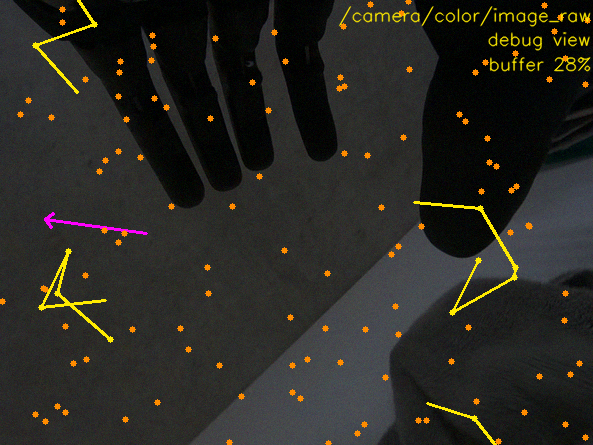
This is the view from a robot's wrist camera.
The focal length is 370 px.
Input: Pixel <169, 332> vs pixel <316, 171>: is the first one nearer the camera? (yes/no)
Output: Yes
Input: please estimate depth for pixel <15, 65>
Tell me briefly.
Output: 23.6 inches, roughly.
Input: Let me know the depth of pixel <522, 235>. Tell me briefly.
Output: Its depth is about 19.9 inches.
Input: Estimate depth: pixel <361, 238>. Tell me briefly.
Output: I'd estimate 31.3 inches.
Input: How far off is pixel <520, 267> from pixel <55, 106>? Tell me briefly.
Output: About 29.6 inches, straight-line.
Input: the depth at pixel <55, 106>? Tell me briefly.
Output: About 24.2 inches.
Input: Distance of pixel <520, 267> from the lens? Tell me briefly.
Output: Depth: 17.6 inches.
